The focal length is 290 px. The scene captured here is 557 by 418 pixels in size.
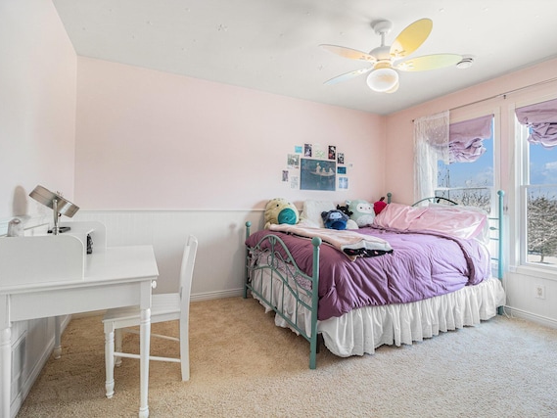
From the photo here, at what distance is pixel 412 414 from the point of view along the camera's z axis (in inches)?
56.5

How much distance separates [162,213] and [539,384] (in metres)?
3.22

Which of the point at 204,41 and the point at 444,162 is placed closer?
the point at 204,41

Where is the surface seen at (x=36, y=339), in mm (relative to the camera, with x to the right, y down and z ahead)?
(-1446, 782, 1801)

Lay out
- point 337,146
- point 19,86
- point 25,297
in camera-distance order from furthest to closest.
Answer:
point 337,146 → point 19,86 → point 25,297

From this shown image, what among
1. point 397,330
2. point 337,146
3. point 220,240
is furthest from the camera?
point 337,146

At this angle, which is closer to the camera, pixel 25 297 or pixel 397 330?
pixel 25 297

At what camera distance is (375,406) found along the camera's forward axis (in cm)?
150

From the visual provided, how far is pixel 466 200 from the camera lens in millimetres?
3220

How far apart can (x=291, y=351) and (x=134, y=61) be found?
9.56 ft

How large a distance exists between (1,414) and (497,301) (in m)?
3.56

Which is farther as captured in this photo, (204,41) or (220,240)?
(220,240)

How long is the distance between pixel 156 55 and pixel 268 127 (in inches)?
52.6

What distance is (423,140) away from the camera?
360cm

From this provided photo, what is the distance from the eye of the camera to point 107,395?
5.23ft

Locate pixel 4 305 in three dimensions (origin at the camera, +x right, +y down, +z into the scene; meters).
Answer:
(-1.10, 0.39, 1.21)

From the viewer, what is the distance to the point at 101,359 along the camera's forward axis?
198cm

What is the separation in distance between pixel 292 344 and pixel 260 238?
109cm

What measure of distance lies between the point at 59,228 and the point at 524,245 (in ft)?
12.7

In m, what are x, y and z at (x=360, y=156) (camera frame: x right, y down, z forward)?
(1.18, -0.75, 4.06)

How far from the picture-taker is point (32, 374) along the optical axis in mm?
1712

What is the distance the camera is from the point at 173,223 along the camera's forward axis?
3040 mm

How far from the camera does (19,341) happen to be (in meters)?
1.54
